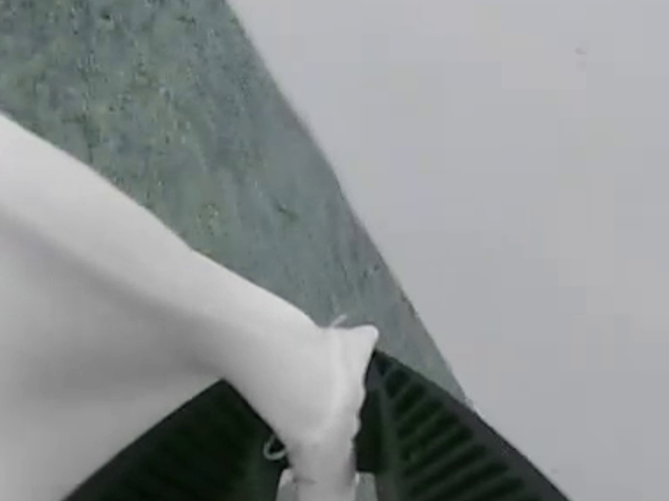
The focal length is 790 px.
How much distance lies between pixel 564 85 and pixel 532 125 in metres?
0.023

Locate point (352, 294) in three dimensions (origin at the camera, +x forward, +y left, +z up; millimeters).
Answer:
(379, -9, -21)

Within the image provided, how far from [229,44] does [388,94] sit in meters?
0.071

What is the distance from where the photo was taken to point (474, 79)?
328mm

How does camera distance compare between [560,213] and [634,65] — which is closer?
[634,65]

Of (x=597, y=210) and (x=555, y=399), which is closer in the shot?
(x=597, y=210)

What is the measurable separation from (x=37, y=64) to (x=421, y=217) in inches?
7.48

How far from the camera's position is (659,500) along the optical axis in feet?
1.531

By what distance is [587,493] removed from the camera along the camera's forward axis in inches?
19.10

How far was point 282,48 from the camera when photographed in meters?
0.344

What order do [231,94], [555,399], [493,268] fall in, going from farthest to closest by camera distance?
1. [555,399]
2. [493,268]
3. [231,94]

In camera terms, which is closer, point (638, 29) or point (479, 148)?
point (638, 29)

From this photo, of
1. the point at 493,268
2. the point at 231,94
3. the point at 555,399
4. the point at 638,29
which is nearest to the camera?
the point at 638,29

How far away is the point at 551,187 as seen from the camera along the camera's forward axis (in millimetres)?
349

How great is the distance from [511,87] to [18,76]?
187mm

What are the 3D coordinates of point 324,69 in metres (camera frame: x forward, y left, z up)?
(0.345, 0.004, 0.080)

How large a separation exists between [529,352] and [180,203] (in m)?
0.214

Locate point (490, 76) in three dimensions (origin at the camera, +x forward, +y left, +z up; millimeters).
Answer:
(324, -65, 73)

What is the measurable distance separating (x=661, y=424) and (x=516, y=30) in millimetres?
238

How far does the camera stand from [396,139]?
1.176 ft

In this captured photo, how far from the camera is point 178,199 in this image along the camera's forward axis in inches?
11.85

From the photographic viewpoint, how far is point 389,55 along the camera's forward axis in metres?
0.332

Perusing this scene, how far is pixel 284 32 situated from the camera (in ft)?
1.112
